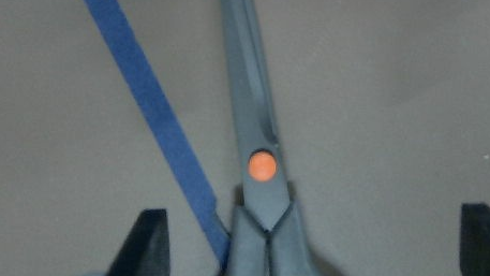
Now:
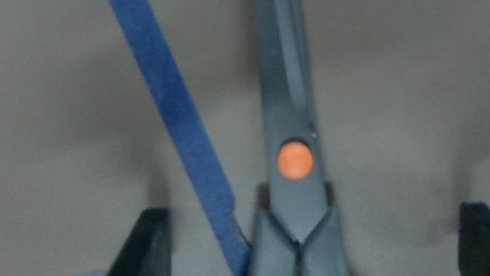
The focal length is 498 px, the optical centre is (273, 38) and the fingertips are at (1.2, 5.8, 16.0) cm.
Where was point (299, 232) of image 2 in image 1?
[268, 222]
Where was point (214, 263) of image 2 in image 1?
[202, 251]
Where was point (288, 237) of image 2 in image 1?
[260, 226]
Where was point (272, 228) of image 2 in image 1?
[247, 219]
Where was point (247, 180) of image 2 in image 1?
[225, 184]
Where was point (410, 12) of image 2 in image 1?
[350, 44]
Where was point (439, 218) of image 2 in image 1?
[378, 205]
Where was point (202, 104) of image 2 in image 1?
[186, 125]
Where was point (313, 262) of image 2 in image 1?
[280, 245]
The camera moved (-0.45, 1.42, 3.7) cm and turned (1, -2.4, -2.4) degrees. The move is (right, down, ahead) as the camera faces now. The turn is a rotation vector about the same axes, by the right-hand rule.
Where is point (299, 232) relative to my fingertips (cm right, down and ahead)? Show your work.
Same point in image 1: (268, 222)
Lens distortion: small
Without the rotation = (268, 222) rotated by (-1, 2.4, 2.4) degrees = (281, 232)
Shift in x = 281 - 299 = -18 px
Pixels from centre = 281 - 273 = 8 px
Depth = (focal length * move right - pixels from centre * move ahead) / shift = (498 * (-0.45) - 8 * 3.7) / (-18) = (-224.1 - 29.6) / (-18) = -253.7 / (-18) = 14.1 cm
Right of the camera = (x - centre x) * depth / focal length = (299 - 273) * 14.1 / 498 = 0.7 cm
Down from the camera = (y - centre y) * depth / focal length = (232 - 38) * 14.1 / 498 = 5.5 cm
From the fingertips = (right, down, depth) - fingertips = (0.7, 5.5, 14.1) - (1.2, 5.8, 16.0) = (-0.5, -0.3, -1.9) cm
Would closing now pinch that exact spot? yes
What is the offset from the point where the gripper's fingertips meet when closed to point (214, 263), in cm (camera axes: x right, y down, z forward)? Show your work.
Same point in image 1: (202, 251)
Lens distortion: small
Without the rotation = (202, 251) rotated by (-1, 2.4, 2.4) degrees = (214, 257)
Shift in y = 257 - 263 = -6 px, too small to triangulate
Depth: about 15.0 cm
Right of the camera = (x - centre x) * depth / focal length = (214 - 273) * 15.0 / 498 = -1.8 cm
Down from the camera = (y - centre y) * depth / focal length = (263 - 38) * 15.0 / 498 = 6.8 cm
From the fingertips = (right, down, depth) - fingertips = (-1.8, 6.8, 15.0) - (1.2, 5.8, 16.0) = (-3.0, 1.0, -1.0) cm
Would closing now pinch that exact spot? maybe
